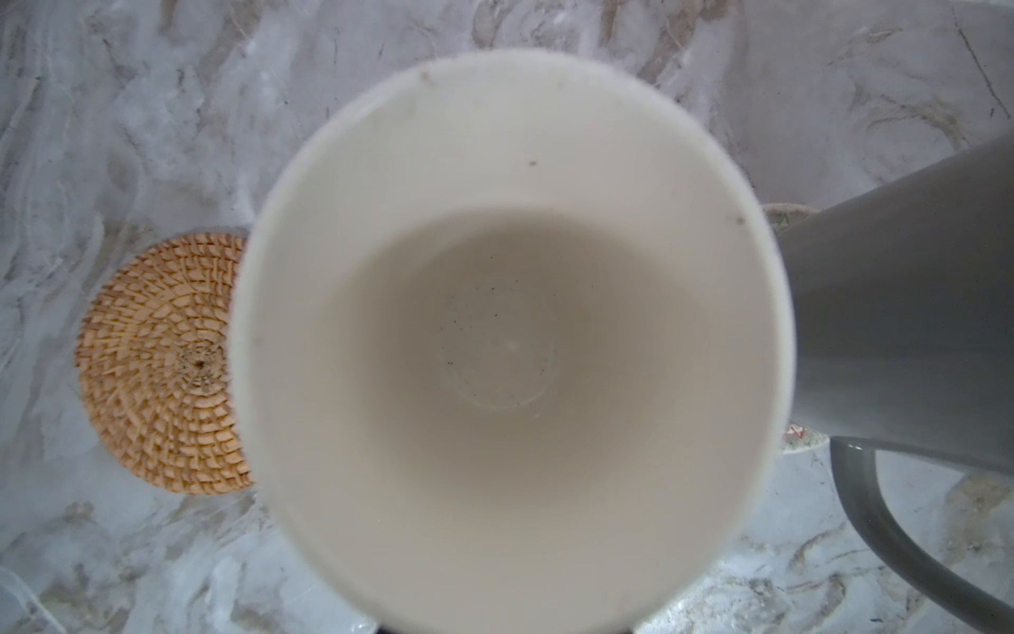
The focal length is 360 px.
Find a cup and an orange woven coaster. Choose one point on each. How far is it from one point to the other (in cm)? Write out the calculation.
Cup: at (512, 351), depth ≈ 14.7 cm
Orange woven coaster: at (149, 357), depth ≈ 15.7 cm
Gap across the image ≈ 16.0 cm
Depth gap = 15.7 − 14.7 = 1.0 cm
Distance = √(gap across the image² + depth gap²) = √(16.0² + 1.0²) = 16.0 cm
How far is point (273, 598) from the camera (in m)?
0.16
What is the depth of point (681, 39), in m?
0.17
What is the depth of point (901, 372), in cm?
8.3
